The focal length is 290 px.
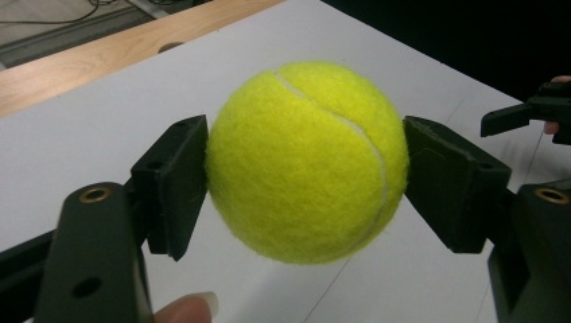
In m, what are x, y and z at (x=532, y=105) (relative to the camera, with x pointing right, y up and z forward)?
(0.222, 0.049, 0.258)

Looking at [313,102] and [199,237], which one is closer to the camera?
[313,102]

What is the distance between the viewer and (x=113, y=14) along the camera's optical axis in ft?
5.22

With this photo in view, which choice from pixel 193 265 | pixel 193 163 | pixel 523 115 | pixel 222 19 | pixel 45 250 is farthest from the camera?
pixel 222 19

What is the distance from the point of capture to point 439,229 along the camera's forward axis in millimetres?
88

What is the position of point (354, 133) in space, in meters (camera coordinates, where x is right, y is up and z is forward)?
(0.020, 0.008, 0.082)

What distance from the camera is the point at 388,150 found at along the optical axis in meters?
0.09

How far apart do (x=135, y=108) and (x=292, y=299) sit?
0.744 ft

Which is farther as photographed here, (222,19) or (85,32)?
(85,32)

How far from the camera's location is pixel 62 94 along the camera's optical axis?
0.924ft

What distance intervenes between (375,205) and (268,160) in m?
0.03

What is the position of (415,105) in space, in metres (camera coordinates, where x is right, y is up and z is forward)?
(0.157, 0.066, 0.347)

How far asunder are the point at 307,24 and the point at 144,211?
417 mm

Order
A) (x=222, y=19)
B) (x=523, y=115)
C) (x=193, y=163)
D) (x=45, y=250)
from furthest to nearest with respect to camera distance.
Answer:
1. (x=222, y=19)
2. (x=523, y=115)
3. (x=193, y=163)
4. (x=45, y=250)

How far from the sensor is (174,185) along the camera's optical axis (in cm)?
7.8

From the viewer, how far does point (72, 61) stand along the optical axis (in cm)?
34.6

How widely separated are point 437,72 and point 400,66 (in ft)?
0.17

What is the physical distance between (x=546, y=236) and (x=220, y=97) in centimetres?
28.9

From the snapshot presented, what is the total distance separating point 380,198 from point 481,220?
1.06 inches

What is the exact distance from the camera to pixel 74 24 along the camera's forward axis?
1.48 m

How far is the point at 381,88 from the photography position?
35.9 centimetres

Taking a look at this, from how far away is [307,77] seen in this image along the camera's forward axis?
3.46 inches

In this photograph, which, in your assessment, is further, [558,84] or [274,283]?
[558,84]
